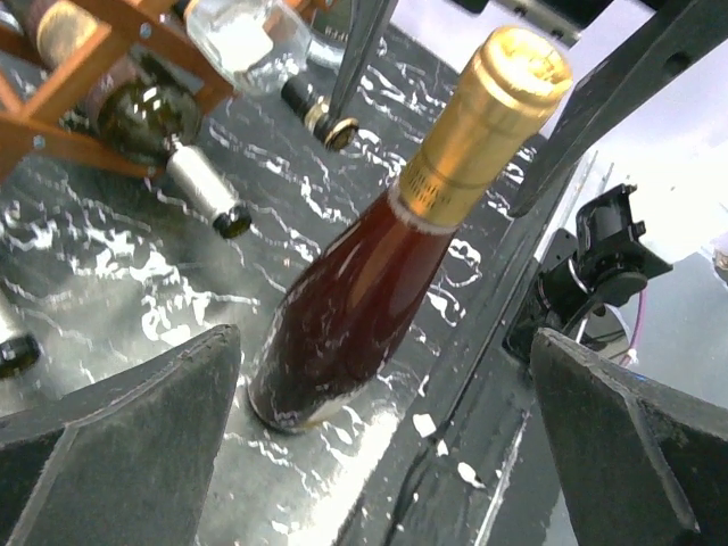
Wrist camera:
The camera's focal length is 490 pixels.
What's the straight-line gap from fingertip to the wine bottle at (143,113)? -> 299 millimeters
How much approach distance remains between the fingertips and the rack at (16,127)? -> 185 millimeters
How far ahead of your fingertips is the black cap at (13,355), counting only the way the gripper faces? -> 52 millimeters
